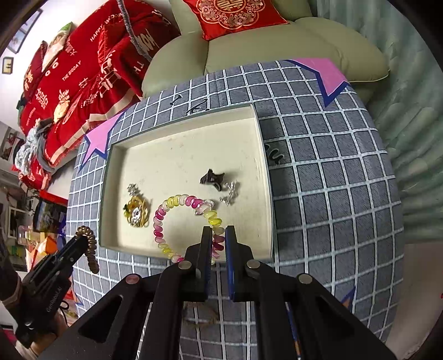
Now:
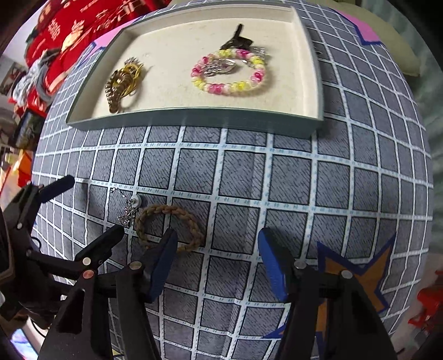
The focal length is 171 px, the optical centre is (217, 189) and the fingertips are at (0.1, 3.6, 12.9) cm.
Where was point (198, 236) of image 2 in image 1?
[215, 317]
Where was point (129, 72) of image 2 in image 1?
[137, 207]
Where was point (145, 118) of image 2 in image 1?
[163, 257]
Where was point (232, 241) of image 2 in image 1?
[234, 315]
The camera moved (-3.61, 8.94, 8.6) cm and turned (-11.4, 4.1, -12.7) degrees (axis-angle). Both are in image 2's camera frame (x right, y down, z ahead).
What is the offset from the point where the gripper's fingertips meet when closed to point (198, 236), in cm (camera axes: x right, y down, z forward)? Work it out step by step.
In image 1: (215, 317)
Lens distortion: too large to triangulate
Depth ≈ 12.2 cm
Right of the camera ≈ -1.4 cm
Down from the camera ≈ 3.5 cm
From the fingertips = (right, down, depth) − fingertips = (-1.4, 3.5, 12.2) − (0.1, 3.6, 12.9) = (-1.5, -0.1, -0.7) cm
Would the fingertips close on that exact spot? yes
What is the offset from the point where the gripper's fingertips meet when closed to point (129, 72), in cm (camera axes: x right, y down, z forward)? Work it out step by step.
In image 1: (137, 207)
Lens distortion: too large to triangulate
Depth ≈ 14.5 cm
Right of the camera ≈ -10.3 cm
Down from the camera ≈ -13.7 cm
From the fingertips = (right, down, depth) − fingertips = (-10.3, -13.7, 14.5) − (0.1, 3.6, 12.9) = (-10.4, -17.3, 1.6) cm
Would the fingertips close on that exact spot? no
